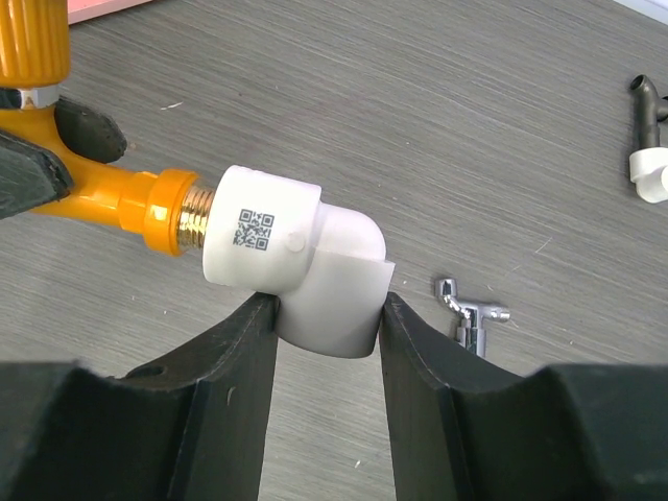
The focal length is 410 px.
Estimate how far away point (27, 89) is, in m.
0.110
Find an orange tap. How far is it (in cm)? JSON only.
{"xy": [153, 206], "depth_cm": 12.1}
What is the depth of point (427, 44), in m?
0.457
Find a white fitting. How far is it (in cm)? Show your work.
Position in the image: (275, 240)
Opposite edges: (204, 240), (388, 287)
Size in pixels = √((388 − 204)² + (287 − 240)²) = 190 px
Real size ≈ 5.7 cm
Distance from the camera = focal length × real size ÷ size in pixels = 410 × 5.7 ÷ 190 = 12.3 cm
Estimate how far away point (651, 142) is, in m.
0.449
